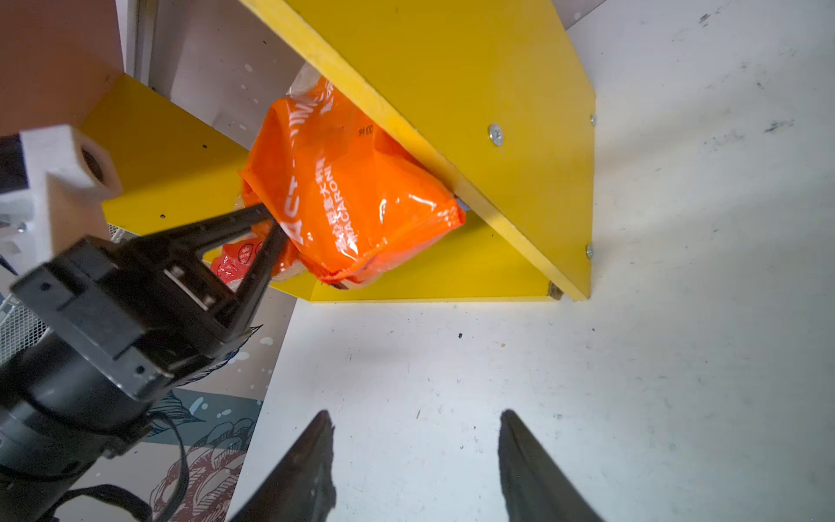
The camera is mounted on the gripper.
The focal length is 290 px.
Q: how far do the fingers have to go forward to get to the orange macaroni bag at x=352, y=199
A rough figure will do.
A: 0.08 m
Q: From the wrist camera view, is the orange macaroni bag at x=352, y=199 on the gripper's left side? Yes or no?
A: Yes
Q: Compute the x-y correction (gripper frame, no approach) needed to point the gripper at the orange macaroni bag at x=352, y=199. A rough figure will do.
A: Left: 0.03 m, up: 0.04 m
